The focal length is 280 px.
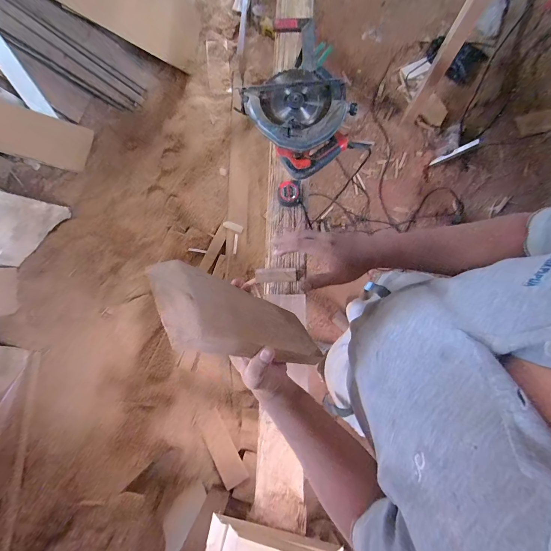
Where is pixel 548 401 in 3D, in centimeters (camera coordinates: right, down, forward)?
(18.6, 8.6, 19.3)

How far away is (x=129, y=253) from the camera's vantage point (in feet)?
5.203

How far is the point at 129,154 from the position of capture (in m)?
1.652

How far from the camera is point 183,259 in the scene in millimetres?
1591

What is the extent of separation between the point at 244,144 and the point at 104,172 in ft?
2.770

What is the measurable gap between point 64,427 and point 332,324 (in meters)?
1.532

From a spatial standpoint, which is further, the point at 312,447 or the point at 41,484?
the point at 41,484

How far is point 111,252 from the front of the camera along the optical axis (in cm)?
158.5

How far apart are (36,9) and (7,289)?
57.69 inches

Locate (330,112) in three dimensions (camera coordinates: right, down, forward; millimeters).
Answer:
(120, -358, 621)

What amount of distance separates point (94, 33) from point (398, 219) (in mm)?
2022

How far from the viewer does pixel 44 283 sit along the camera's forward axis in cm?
154.3

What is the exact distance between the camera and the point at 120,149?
5.452 ft

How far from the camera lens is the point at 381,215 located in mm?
1685

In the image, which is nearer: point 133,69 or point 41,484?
point 41,484

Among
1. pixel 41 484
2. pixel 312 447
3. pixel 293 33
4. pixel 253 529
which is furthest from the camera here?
pixel 41 484

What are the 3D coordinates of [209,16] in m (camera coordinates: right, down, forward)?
(-0.442, -1.729, 1.892)

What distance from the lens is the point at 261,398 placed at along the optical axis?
409mm

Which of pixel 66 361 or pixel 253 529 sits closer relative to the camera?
pixel 253 529

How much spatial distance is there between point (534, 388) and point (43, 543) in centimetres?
206.5

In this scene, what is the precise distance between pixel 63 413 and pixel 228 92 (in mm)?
2087

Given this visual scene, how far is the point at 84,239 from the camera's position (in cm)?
155.6

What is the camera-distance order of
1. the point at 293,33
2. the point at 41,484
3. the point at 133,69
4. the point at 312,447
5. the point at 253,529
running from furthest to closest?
the point at 133,69 → the point at 41,484 → the point at 293,33 → the point at 253,529 → the point at 312,447
